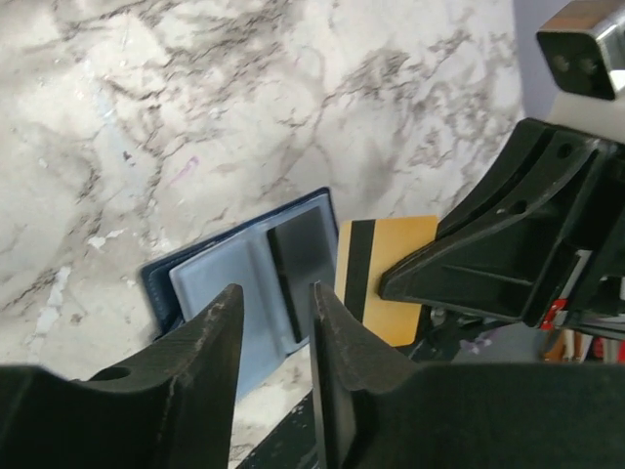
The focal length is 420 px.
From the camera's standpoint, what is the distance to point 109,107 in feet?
0.677

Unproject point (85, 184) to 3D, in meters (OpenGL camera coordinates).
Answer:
(-0.110, 0.024, -0.200)

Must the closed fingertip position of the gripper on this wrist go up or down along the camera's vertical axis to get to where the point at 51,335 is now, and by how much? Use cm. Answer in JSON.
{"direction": "down", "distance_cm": 2.7}

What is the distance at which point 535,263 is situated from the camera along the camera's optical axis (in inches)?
8.73

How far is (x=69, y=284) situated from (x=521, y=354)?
2.197 feet

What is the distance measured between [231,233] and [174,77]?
9.5cm

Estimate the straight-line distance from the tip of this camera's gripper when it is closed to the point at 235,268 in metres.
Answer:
0.108

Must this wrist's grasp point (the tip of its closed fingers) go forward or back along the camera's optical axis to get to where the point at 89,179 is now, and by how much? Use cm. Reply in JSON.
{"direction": "forward", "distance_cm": 5.2}

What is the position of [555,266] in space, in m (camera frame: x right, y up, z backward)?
(0.123, -0.016, -0.218)

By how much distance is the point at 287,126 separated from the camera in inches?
11.54

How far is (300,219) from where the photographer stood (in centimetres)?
29.0

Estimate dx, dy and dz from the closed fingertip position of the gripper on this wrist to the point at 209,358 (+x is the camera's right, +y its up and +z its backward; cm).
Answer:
(-0.8, -0.4, 6.6)

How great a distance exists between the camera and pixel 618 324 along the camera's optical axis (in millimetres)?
244

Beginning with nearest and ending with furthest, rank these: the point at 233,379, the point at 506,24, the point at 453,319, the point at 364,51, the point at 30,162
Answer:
the point at 233,379 → the point at 30,162 → the point at 364,51 → the point at 453,319 → the point at 506,24

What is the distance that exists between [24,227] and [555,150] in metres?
0.250

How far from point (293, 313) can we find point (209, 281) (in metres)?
0.073

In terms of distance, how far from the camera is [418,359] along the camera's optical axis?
43.8cm

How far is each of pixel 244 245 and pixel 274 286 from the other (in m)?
0.037

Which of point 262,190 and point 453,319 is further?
point 453,319

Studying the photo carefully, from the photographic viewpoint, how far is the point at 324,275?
1.019 ft

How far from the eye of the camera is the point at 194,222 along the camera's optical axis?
24.4cm

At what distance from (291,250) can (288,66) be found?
0.126m

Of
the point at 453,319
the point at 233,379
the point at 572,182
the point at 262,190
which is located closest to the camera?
the point at 233,379

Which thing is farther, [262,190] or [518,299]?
[262,190]

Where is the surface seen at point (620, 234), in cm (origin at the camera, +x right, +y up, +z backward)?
(14.5, 0.0, -20.3)

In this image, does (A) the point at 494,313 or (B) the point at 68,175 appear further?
(A) the point at 494,313

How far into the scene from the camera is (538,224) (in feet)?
0.712
